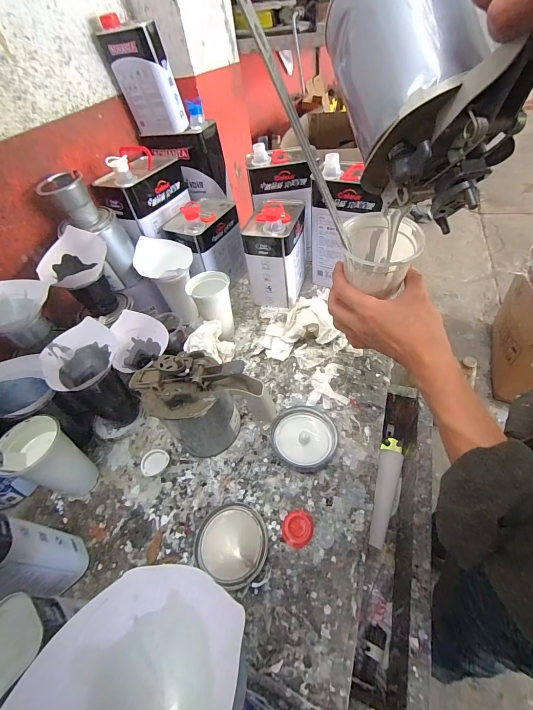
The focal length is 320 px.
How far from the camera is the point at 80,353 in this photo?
53.0 cm

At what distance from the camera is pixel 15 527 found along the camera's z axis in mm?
375

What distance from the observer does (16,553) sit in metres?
0.36

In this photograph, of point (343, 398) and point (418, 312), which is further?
point (343, 398)

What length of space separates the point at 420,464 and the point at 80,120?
90.2 cm

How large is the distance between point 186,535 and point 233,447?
0.450 ft

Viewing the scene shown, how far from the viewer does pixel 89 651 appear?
0.21 metres

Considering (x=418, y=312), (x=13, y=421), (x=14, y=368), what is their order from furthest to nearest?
(x=14, y=368) → (x=13, y=421) → (x=418, y=312)

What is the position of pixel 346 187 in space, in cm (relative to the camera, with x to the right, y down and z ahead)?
(15.9, -32.8, 58.9)

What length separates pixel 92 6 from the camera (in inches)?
22.52

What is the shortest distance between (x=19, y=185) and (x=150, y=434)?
0.47 meters

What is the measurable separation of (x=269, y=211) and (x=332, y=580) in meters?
0.60

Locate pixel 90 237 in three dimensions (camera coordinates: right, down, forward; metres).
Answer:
(-0.311, -0.213, 0.566)

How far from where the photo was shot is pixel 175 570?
218 millimetres

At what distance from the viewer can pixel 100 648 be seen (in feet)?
0.70

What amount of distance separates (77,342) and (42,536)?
26.8cm

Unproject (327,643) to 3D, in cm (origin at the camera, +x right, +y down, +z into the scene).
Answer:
(7.2, 32.7, 37.9)

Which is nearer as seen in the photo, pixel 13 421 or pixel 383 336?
pixel 383 336

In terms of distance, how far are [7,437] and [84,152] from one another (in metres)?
0.54

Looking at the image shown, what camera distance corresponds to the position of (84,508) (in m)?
0.52

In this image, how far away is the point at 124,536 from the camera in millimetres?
480

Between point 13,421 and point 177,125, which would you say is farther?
point 177,125

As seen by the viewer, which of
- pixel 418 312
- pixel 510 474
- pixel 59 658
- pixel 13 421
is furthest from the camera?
pixel 13 421
